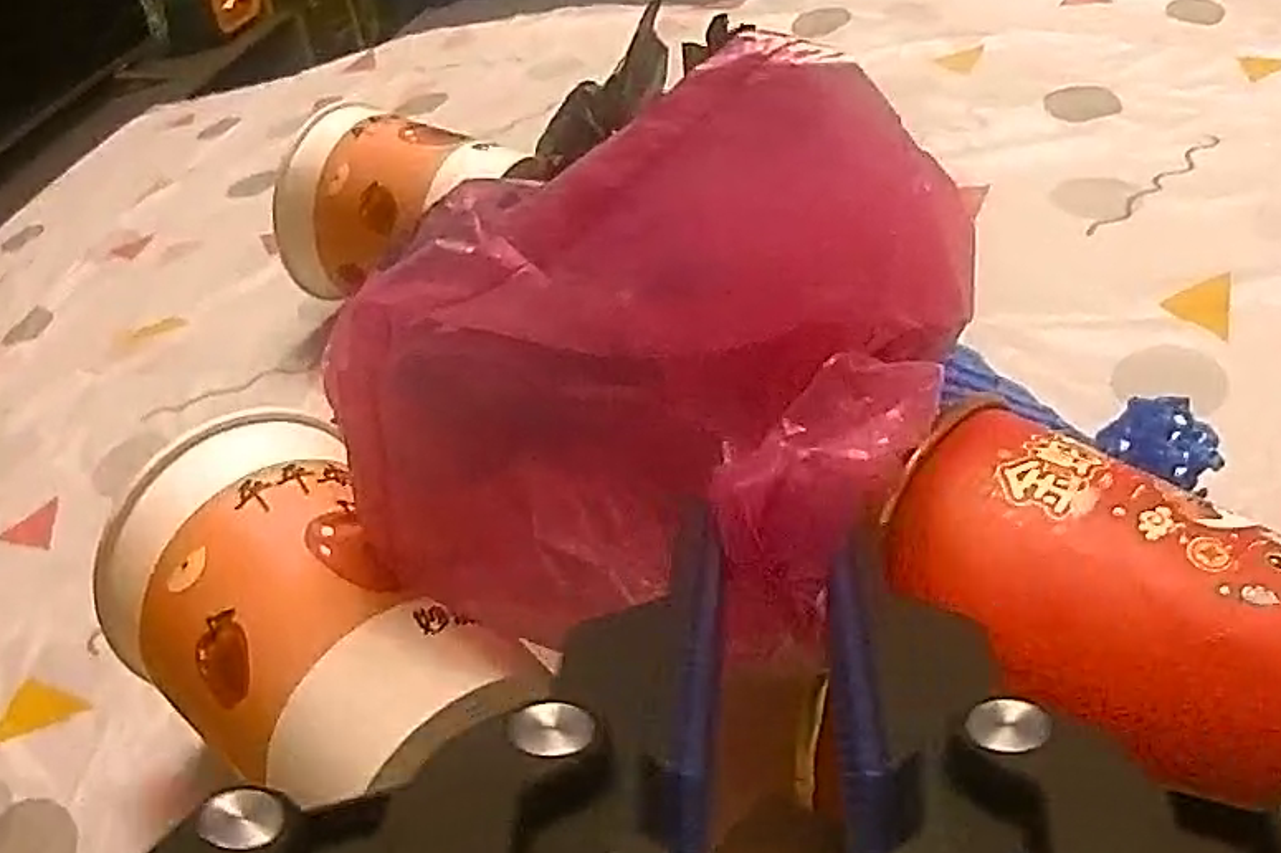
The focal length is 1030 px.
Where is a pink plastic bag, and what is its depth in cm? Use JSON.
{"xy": [726, 313], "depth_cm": 13.2}
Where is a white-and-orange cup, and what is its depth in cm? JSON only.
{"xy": [248, 595], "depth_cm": 15.2}
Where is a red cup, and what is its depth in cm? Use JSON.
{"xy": [1139, 610], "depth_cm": 13.3}
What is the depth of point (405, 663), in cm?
14.5
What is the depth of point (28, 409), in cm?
32.2
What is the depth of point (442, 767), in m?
0.07
